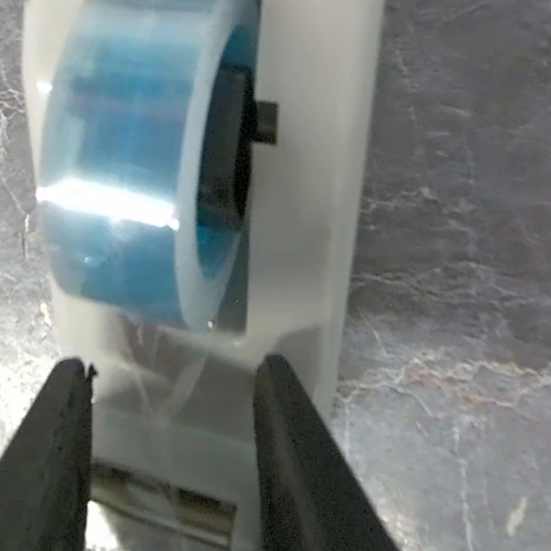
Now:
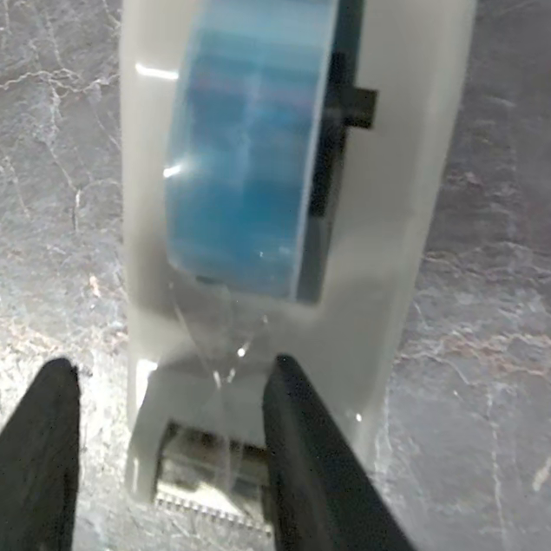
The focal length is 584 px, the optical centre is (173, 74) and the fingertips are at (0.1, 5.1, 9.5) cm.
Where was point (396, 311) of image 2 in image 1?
[328, 340]
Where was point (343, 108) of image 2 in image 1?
[242, 123]
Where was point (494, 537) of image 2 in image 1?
out of view
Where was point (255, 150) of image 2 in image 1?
[133, 168]
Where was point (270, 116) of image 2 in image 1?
[146, 132]
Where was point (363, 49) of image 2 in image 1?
[261, 59]
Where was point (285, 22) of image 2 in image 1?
[160, 32]
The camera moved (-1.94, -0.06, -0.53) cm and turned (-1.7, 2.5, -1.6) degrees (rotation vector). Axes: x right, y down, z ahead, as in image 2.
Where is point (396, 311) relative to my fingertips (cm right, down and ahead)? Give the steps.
Match in image 1: (328, 340)
Lens distortion: small
With the camera's turn undone = (328, 340) rotated by (1.7, -2.5, 1.6) degrees = (292, 321)
Disparity in x = 292 - 396 = -104 px
Pixels from centre = 292 - 173 = 119 px
Depth = (focal length * move right - pixels from centre * move ahead) / disparity = (584 * (-1.94) - 119 * (-0.53)) / (-104) = (-1132.96 - (-63.07)) / (-104) = -1069.89 / (-104) = 10.3 cm
Right of the camera ≈ 4.0 cm
Down from the camera ≈ 3.9 cm
Offset = (right, down, depth) - fingertips = (4.0, 3.9, 10.3) - (0.1, 5.1, 9.5) = (3.9, -1.2, 0.8) cm
Between the fingers? maybe
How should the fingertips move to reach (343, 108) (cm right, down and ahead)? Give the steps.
Match in image 1: (242, 123)
Lens distortion: small
With the camera's turn undone = (242, 123) rotated by (1.7, -2.5, 1.6) degrees = (215, 107)
Disparity in x = 215 - 343 = -128 px
Pixels from centre = 215 - 173 = 42 px
Depth = (focal length * move right - pixels from centre * move ahead) / disparity = (584 * (-1.94) - 42 * (-0.53)) / (-128) = (-1132.96 - (-22.26)) / (-128) = -1110.7 / (-128) = 8.7 cm
Right of the camera = (x - centre x) * depth / focal length = (343 - 173) * 8.7 / 584 = 2.5 cm
Down from the camera = (y - centre y) * depth / focal length = (108 - 74) * 8.7 / 584 = 0.5 cm
Offset = (right, down, depth) - fingertips = (2.5, 0.5, 8.7) - (0.1, 5.1, 9.5) = (2.4, -4.6, -0.8) cm
Between the fingers? no
